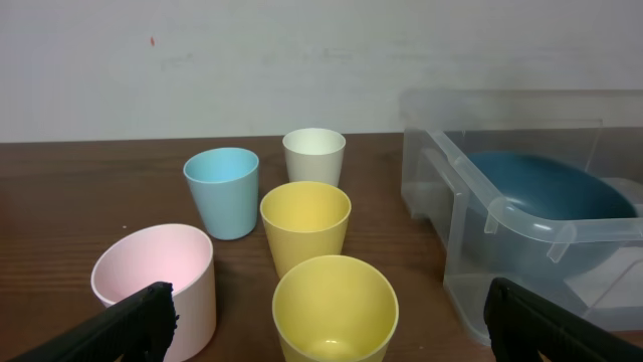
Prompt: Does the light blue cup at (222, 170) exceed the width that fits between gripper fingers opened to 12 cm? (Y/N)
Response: N

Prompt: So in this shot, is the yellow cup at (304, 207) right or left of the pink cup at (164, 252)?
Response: Right

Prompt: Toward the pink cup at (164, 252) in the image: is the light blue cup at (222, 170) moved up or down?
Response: Down

